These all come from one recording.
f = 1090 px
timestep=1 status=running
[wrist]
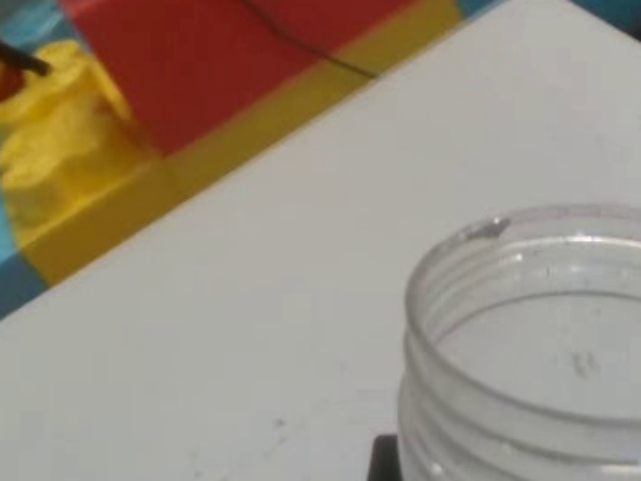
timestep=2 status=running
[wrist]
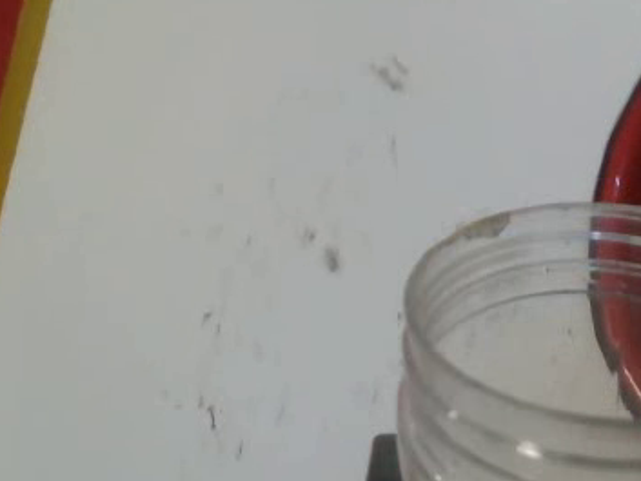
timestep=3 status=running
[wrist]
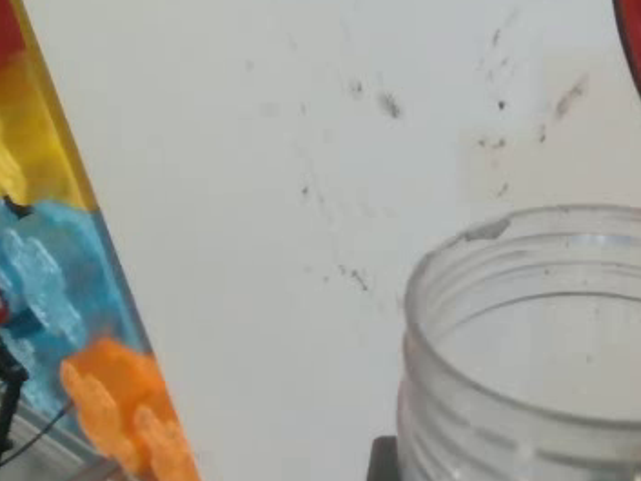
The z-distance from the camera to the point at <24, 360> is one hundred thirteen centimetres.
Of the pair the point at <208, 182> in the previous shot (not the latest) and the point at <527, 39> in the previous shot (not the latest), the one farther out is the point at <208, 182> in the previous shot (not the latest).
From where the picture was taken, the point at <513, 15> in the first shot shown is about seventy centimetres away.
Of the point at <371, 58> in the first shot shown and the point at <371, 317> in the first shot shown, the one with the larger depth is the point at <371, 58> in the first shot shown.
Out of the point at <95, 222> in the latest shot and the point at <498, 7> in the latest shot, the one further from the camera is the point at <95, 222> in the latest shot.
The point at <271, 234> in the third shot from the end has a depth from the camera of sixty-four centimetres.
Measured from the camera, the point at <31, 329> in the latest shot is one hundred twelve centimetres away.
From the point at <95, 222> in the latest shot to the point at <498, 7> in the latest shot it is sixty-four centimetres.
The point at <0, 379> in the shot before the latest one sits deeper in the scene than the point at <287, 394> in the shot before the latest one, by nineteen centimetres.
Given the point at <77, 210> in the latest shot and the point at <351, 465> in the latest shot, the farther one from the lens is the point at <77, 210> in the latest shot.
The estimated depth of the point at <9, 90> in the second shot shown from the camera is ninety centimetres.
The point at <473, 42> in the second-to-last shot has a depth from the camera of forty-two centimetres.
